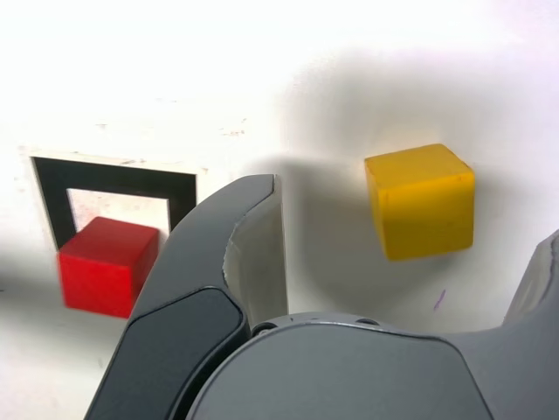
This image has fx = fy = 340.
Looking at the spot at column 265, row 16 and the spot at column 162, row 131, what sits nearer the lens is the spot at column 265, row 16.
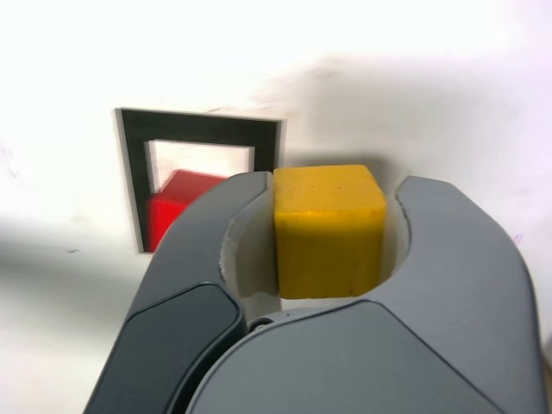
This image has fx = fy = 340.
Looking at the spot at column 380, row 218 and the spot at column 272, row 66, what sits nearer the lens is the spot at column 380, row 218.
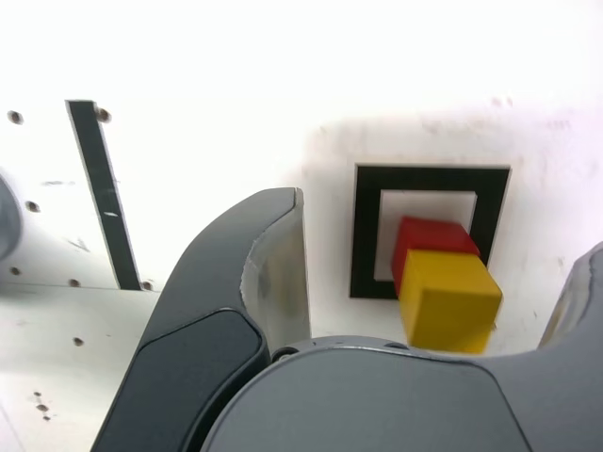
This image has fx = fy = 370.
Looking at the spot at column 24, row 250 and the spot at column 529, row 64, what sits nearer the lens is the spot at column 529, row 64.
